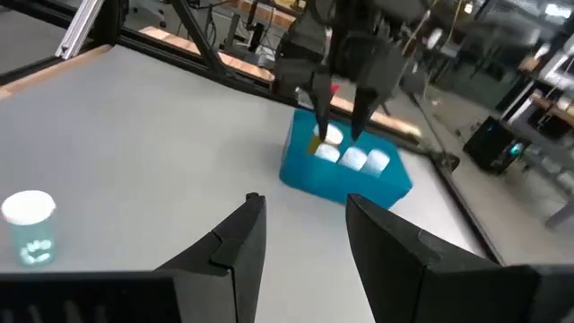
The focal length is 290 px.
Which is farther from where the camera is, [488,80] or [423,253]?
[488,80]

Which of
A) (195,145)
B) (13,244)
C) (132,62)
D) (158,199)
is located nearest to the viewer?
(13,244)

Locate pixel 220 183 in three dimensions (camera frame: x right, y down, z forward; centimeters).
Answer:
(-8.8, 2.8, 38.8)

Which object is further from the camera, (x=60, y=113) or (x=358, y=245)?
(x=60, y=113)

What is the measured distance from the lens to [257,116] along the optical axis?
0.576 metres

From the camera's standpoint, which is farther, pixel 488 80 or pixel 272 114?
pixel 488 80

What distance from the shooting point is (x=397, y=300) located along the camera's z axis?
0.071 meters

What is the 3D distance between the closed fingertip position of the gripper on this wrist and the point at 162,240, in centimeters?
23.4

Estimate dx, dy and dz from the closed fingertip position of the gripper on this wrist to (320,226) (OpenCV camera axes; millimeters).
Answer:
(36, 67, 283)

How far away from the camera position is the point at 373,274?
8.4cm

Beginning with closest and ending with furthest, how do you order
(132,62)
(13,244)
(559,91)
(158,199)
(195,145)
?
(13,244), (158,199), (195,145), (132,62), (559,91)

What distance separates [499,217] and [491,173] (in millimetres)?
1039

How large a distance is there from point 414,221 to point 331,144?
0.195 m

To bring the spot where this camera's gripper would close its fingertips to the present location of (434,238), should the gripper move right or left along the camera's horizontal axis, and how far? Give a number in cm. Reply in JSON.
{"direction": "right", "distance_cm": 2.6}

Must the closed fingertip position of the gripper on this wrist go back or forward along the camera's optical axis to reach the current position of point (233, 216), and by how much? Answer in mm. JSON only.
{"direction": "back", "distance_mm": 26}

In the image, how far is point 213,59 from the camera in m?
0.620

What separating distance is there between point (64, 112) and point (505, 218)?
3.367 m

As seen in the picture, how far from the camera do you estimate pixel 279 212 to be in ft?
1.263

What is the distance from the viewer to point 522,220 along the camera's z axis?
111.28 inches

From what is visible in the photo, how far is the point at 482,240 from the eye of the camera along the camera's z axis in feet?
1.609

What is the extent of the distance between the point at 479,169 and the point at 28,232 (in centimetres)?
414.4

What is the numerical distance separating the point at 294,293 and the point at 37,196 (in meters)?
0.239

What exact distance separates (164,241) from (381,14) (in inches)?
11.67

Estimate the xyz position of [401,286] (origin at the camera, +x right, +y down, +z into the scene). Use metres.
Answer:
(0.028, 0.030, 0.069)

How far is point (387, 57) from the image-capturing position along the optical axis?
28.1 cm

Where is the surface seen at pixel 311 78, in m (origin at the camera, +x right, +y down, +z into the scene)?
(0.029, -0.095, 0.329)

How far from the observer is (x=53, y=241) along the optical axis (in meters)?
0.234
